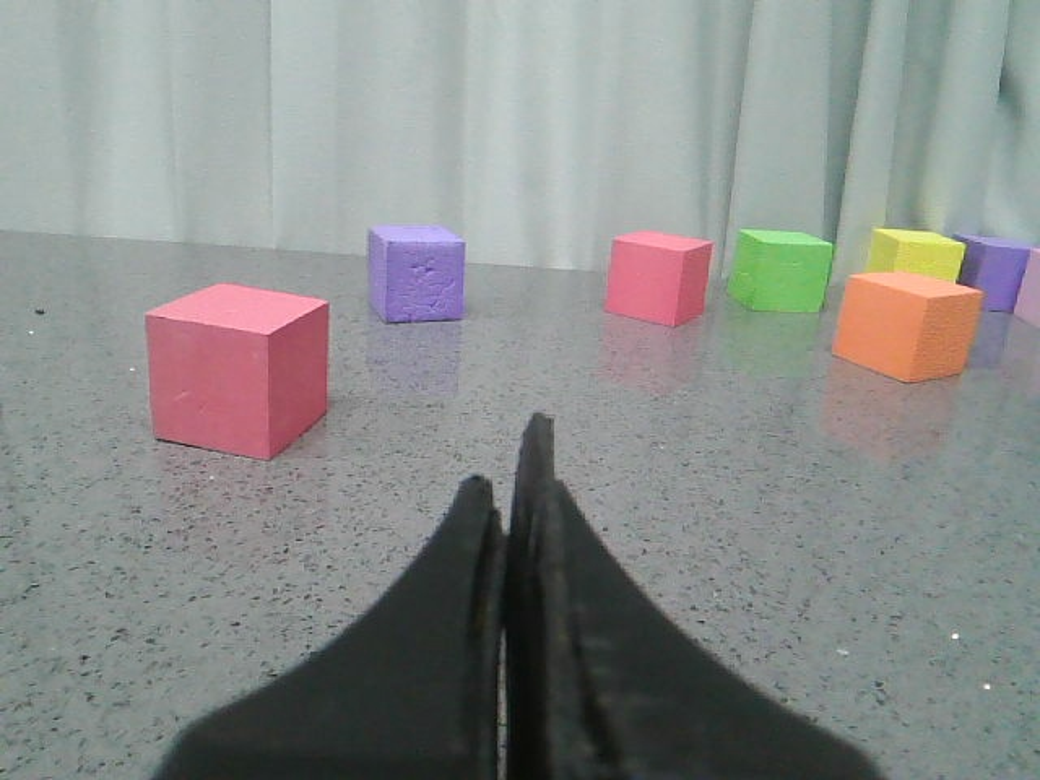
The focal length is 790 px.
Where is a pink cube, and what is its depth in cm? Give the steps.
Location: (236, 353)
Endpoints: (150, 372), (327, 372)
Span in the image = 327 − 150 = 177 px
Actual span ≈ 8.0 cm
Distance = focal length × actual span / span in the image = 790 × 8.0 / 177 = 35.7 cm
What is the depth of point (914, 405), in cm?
48.8
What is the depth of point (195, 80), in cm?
73.1
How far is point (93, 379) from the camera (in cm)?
43.9
